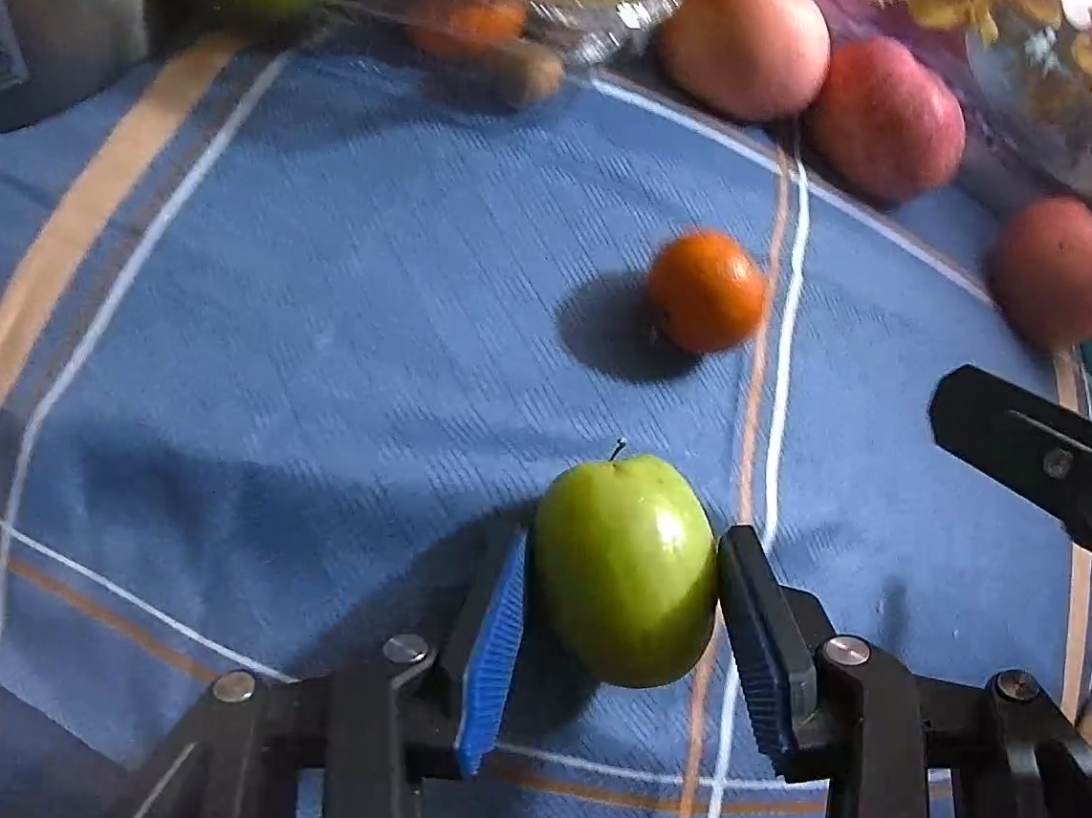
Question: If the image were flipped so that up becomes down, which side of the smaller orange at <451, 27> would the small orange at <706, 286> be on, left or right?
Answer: Right.

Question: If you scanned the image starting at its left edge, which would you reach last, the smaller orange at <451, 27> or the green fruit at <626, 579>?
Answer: The green fruit.

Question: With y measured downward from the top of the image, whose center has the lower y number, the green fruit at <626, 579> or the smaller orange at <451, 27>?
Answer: The smaller orange.

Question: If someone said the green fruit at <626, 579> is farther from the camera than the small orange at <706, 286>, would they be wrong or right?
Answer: Wrong.

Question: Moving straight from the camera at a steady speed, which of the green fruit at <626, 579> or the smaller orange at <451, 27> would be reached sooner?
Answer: The green fruit.

